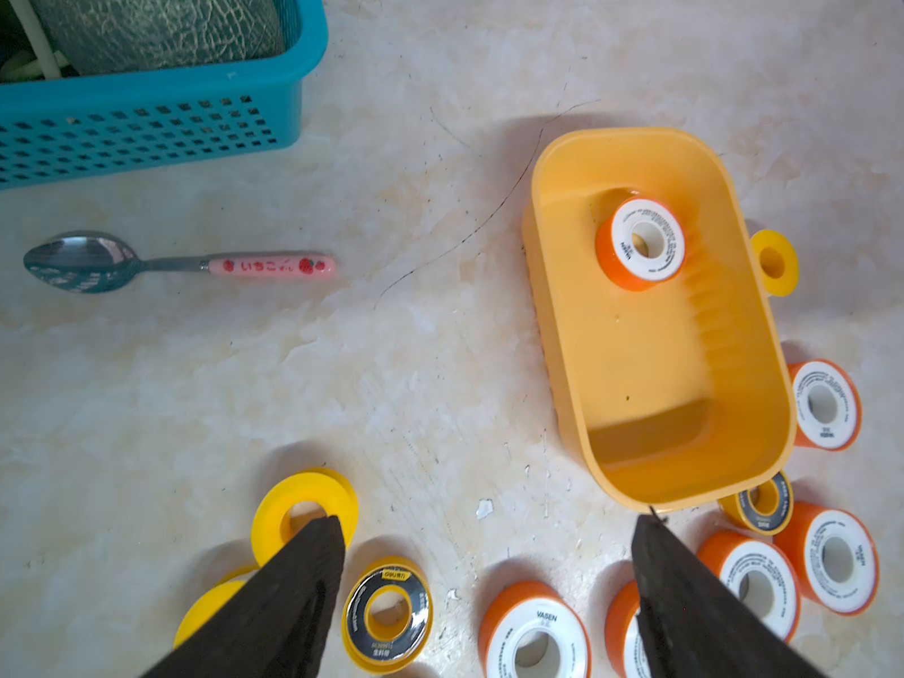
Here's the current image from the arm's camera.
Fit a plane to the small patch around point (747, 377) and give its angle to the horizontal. 85 degrees
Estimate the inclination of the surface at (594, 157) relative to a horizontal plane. 85 degrees
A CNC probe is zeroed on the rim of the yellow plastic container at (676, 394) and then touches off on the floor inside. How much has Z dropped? 6.1 cm
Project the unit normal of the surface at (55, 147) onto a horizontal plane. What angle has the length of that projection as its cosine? 14 degrees
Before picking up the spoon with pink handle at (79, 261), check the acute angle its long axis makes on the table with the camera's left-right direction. 2 degrees
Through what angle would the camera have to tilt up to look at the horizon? 78 degrees
